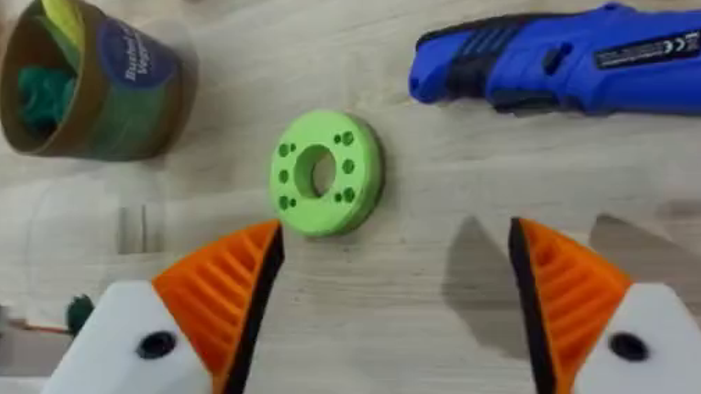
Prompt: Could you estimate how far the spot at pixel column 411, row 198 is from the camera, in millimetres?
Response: 335

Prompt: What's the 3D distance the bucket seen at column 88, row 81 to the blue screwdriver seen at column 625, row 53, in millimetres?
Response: 367

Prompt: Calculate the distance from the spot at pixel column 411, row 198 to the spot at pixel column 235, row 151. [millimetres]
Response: 173

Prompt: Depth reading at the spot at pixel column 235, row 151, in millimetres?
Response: 434

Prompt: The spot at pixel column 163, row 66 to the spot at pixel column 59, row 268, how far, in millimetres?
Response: 274

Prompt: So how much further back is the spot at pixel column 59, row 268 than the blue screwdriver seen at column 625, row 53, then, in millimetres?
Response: 348

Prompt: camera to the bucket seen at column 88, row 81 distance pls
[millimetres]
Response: 399

